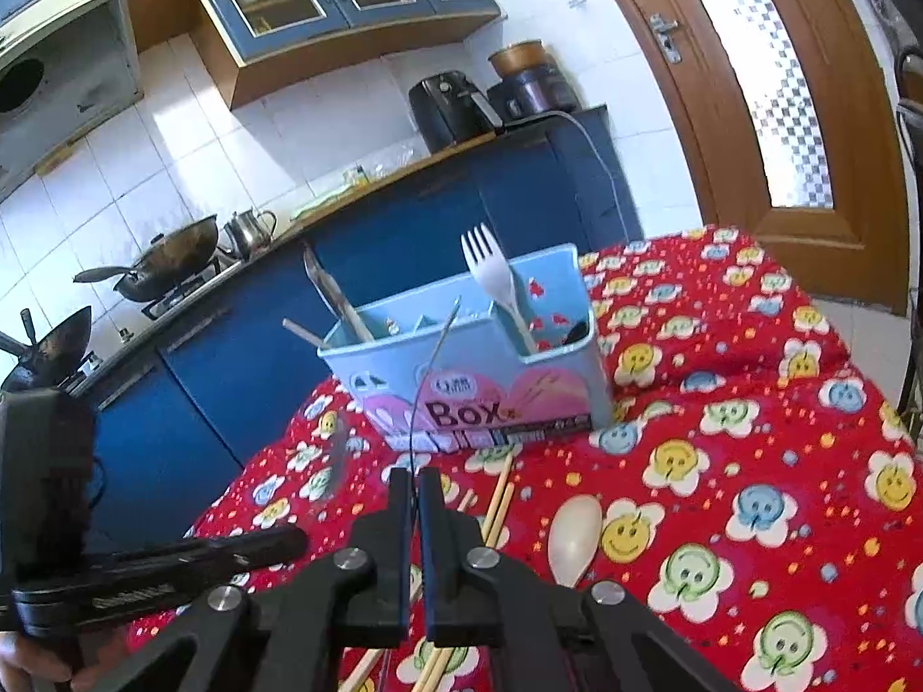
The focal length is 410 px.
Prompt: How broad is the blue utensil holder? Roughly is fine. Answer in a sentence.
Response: The width of the blue utensil holder is 125 mm.

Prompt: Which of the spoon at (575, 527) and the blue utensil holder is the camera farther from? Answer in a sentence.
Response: Between the spoon at (575, 527) and the blue utensil holder, the greater distance from the camera belongs to the blue utensil holder.

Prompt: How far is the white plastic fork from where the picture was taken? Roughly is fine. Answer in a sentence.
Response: The distance from the camera to the white plastic fork is 268 mm.

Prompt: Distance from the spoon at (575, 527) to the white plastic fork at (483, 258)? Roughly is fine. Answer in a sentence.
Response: The real-world distance between the white plastic fork at (483, 258) and the spoon at (575, 527) is approximately 182 mm.

